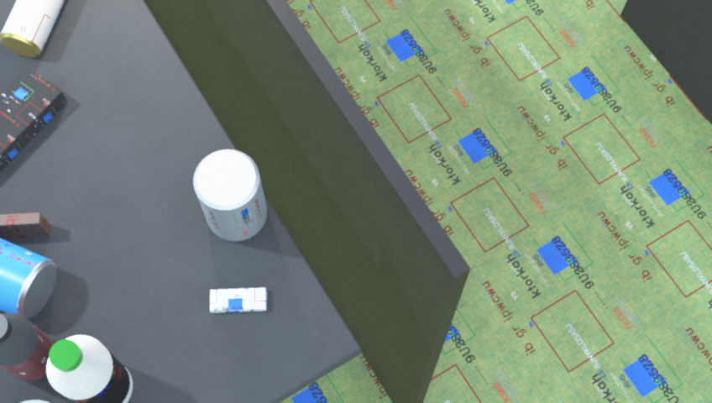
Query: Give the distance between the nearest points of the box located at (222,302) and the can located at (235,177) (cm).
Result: 6.1cm
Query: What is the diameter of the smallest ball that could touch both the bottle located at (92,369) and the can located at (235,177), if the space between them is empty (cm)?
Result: 18.6cm
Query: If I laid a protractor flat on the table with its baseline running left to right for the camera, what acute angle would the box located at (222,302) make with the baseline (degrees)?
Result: 2 degrees
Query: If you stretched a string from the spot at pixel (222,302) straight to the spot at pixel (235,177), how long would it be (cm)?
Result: 15.4cm
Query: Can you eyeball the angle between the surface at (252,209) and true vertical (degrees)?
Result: 0 degrees
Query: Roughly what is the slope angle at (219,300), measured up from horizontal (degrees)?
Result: 0 degrees
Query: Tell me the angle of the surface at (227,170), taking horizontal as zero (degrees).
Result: 0 degrees
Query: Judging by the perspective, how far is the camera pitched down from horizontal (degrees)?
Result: 68 degrees
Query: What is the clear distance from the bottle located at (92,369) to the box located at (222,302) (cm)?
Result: 11.4cm
